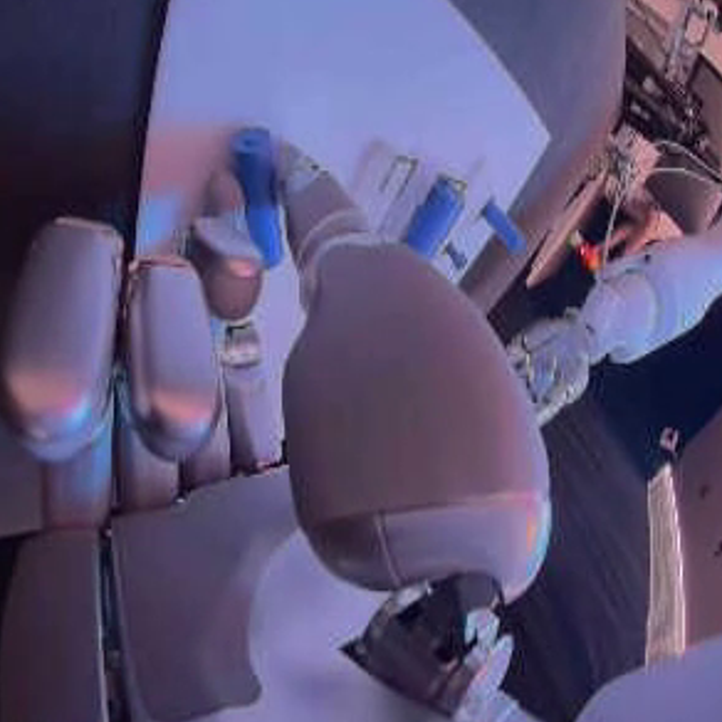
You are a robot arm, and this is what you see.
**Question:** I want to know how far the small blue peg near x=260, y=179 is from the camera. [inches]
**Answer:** Somewhere near 4.4 in.

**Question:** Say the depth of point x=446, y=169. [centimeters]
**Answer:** 21.0 cm, roughly.

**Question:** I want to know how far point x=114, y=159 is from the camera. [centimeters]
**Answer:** 7.9 cm.

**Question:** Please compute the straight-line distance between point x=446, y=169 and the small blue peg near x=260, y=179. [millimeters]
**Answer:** approx 147 mm

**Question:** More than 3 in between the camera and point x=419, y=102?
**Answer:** yes

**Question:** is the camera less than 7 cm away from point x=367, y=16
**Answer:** no

